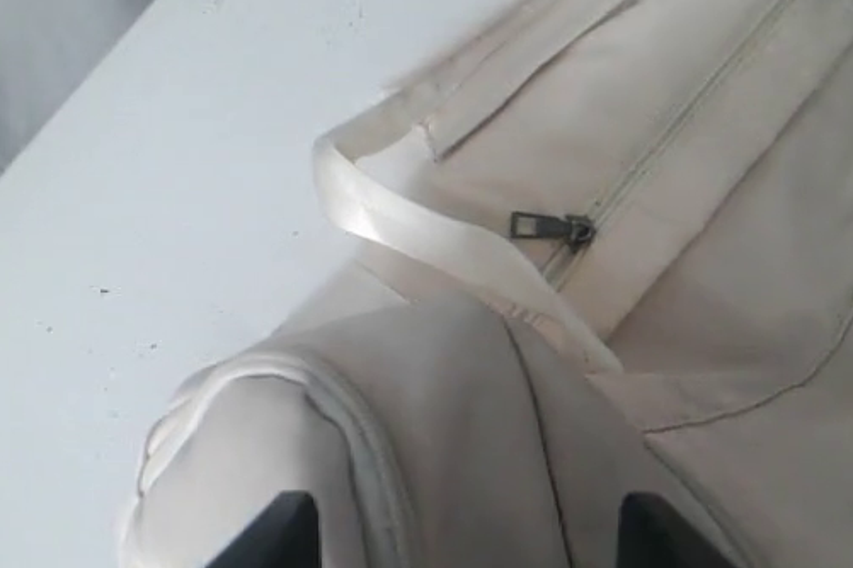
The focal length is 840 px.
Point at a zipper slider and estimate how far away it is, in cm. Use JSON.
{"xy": [576, 230], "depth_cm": 32.7}
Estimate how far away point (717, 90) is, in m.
0.321
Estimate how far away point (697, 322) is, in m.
0.312
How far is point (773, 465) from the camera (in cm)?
28.5
